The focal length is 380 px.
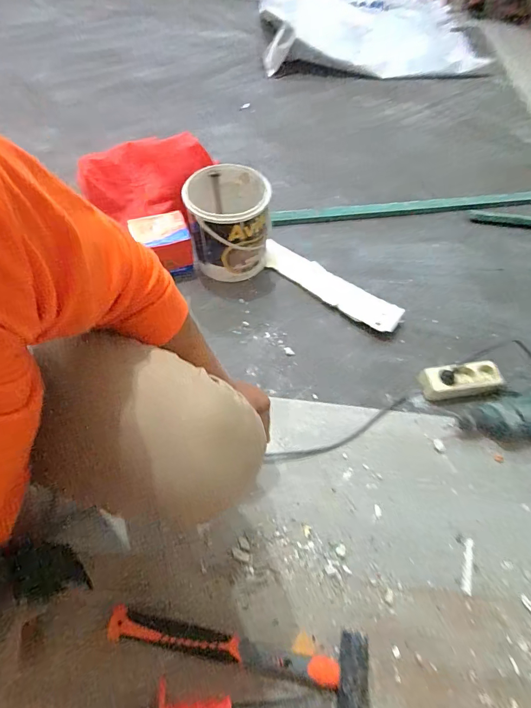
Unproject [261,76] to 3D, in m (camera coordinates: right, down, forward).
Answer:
(-0.014, -1.102, 1.521)

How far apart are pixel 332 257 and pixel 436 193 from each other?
47.5cm

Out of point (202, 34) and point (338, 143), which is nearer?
point (338, 143)

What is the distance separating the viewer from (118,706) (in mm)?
504

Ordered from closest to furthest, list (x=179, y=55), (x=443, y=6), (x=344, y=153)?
(x=344, y=153) < (x=179, y=55) < (x=443, y=6)

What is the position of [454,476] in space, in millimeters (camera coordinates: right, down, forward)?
(347, 224, 700)

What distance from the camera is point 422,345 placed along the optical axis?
2.820 ft

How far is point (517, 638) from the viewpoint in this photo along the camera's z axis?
0.57 m

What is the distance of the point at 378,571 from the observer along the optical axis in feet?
2.01

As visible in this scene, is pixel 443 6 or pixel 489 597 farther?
pixel 443 6

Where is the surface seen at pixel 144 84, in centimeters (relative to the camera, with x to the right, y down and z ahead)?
(-44.4, -99.1, 140.8)

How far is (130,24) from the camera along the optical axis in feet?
5.59

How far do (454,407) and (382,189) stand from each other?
734 millimetres

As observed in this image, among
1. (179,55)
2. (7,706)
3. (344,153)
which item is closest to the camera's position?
(7,706)

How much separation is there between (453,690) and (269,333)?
2.147 feet

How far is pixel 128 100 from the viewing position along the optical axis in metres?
1.36

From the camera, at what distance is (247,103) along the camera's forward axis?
1374mm

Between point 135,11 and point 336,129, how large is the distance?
3.951ft

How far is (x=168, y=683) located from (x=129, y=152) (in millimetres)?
1006

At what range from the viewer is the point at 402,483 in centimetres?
69.3

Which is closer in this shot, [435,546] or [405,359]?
[435,546]

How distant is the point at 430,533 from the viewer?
0.65 metres

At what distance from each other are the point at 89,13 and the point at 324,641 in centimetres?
244.4
